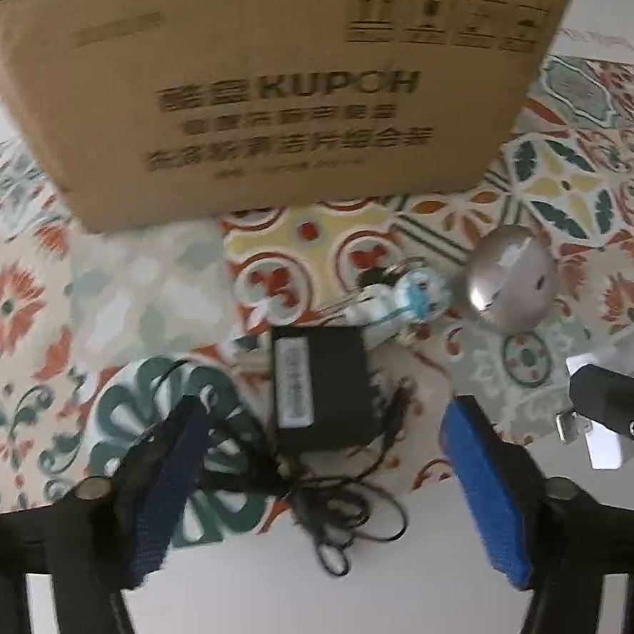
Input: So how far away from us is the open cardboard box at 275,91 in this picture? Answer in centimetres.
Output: Measured from the camera, the open cardboard box at 275,91 is 15.8 centimetres away.
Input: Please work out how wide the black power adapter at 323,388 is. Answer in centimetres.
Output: Measured across, the black power adapter at 323,388 comes to 4.3 centimetres.
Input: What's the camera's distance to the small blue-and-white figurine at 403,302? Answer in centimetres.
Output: The z-distance from the camera to the small blue-and-white figurine at 403,302 is 19.8 centimetres.
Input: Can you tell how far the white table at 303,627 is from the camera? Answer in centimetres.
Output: In camera coordinates, the white table at 303,627 has a depth of 15.5 centimetres.
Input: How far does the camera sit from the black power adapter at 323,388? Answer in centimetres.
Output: The range from the camera to the black power adapter at 323,388 is 17.3 centimetres.
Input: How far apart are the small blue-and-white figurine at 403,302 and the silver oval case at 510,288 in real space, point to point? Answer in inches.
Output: As the crow flies, the small blue-and-white figurine at 403,302 to the silver oval case at 510,288 is 2.1 inches.
